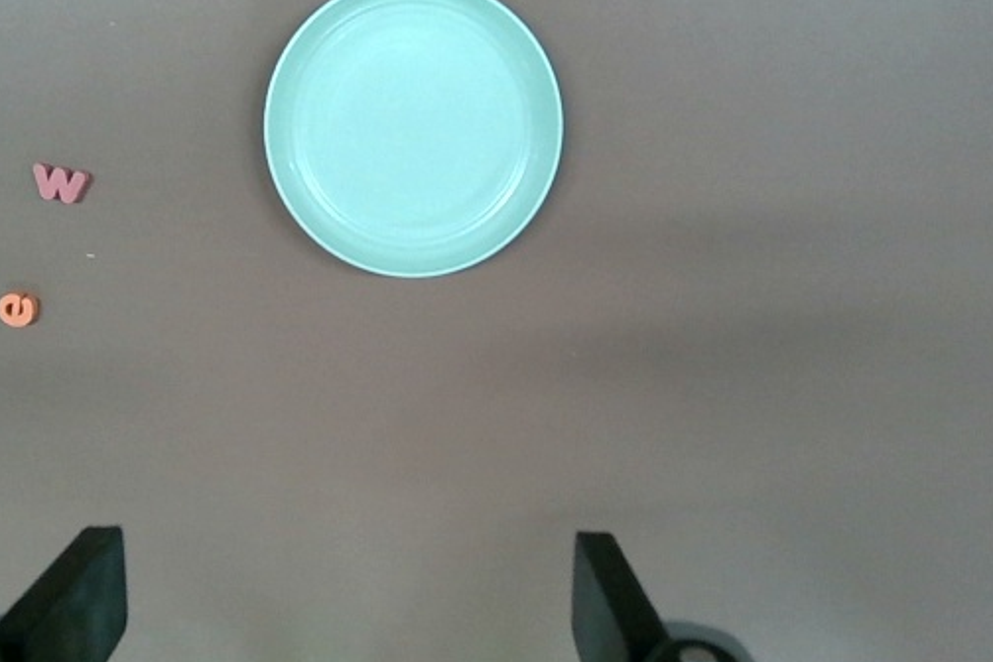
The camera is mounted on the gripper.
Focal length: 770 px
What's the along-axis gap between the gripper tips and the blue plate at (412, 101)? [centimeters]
Around 37.4 centimeters
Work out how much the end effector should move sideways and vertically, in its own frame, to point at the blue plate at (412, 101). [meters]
0.018 meters to the right, then 0.133 meters up
